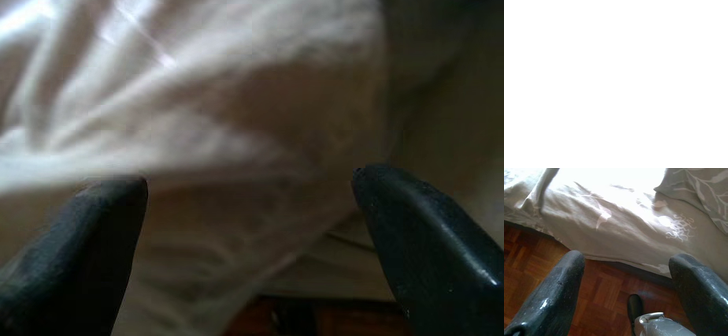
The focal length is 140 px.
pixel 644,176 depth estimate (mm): 291
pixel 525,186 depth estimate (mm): 309
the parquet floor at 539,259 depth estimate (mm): 737
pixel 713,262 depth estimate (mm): 265
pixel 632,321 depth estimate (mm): 608
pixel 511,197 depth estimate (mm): 320
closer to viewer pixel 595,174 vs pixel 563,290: pixel 563,290
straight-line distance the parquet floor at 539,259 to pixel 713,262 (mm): 765
